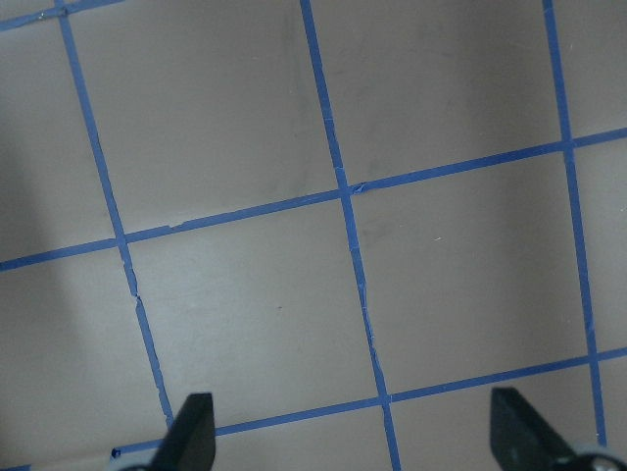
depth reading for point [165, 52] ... 0.458 m
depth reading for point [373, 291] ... 0.494 m
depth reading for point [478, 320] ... 0.498 m
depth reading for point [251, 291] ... 0.495 m
